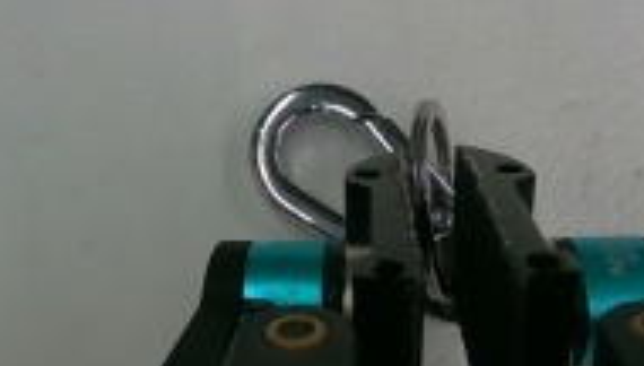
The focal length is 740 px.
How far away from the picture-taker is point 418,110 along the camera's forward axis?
0.129 meters

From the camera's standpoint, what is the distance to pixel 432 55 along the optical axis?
0.133 meters

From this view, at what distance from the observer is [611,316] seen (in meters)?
0.068

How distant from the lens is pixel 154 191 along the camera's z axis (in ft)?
0.407

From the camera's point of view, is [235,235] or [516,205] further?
[235,235]

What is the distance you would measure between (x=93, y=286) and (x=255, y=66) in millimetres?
46

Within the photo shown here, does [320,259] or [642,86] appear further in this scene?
[642,86]

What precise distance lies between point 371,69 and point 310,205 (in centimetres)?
2.8

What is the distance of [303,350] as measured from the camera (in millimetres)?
65

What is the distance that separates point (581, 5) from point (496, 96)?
2.6cm

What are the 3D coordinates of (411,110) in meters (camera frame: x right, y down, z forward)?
(0.016, -0.013, 0.130)

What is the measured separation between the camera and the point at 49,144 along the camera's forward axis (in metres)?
0.125

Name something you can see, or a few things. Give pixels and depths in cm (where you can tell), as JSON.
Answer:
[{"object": "key ring", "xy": [425, 140]}, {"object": "silver carabiner clip", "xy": [306, 140], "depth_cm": 12.8}]

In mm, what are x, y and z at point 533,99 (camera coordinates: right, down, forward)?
(38, -15, 132)

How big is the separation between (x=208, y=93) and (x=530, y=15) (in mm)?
61

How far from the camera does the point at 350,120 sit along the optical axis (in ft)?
0.416

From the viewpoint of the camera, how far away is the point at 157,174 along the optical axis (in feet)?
0.410
